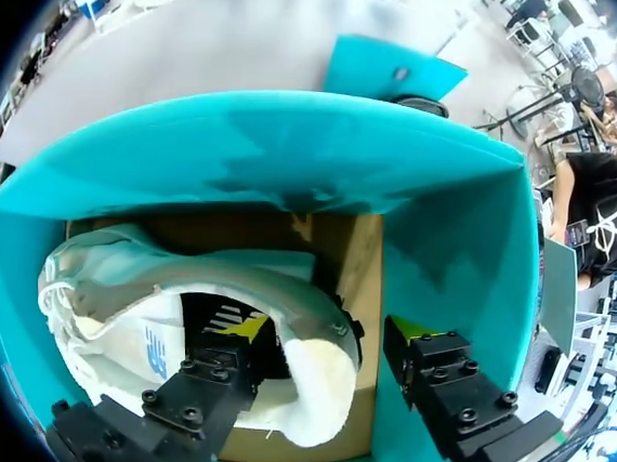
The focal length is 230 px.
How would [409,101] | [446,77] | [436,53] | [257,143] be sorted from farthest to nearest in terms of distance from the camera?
[409,101] > [446,77] > [436,53] > [257,143]

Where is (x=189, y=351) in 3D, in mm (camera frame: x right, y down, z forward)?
(-45, 44, 68)

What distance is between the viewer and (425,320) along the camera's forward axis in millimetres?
116

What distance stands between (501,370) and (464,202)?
79 mm

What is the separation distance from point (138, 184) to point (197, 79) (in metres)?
0.714

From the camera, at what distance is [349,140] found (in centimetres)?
6.0

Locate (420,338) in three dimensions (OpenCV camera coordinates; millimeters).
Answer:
(43, 42, 74)

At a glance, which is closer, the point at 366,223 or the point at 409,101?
the point at 366,223

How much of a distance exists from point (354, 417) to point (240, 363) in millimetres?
186

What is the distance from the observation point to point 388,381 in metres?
0.154

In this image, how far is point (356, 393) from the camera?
0.171 metres

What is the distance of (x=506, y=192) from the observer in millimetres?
62

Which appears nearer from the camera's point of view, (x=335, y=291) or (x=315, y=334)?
(x=315, y=334)

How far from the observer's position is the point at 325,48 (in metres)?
0.488

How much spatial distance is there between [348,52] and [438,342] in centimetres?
65.5

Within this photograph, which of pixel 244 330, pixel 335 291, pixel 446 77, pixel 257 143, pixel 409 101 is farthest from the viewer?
pixel 409 101

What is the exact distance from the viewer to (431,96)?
61.2 cm

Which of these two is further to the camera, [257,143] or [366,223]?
[366,223]

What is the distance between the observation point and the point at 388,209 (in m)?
0.162

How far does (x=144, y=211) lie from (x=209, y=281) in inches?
4.48

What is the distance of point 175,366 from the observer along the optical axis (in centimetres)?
8.5

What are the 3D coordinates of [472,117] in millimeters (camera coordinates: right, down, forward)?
(1121, -811, 1137)

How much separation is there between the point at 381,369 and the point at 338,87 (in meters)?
0.741
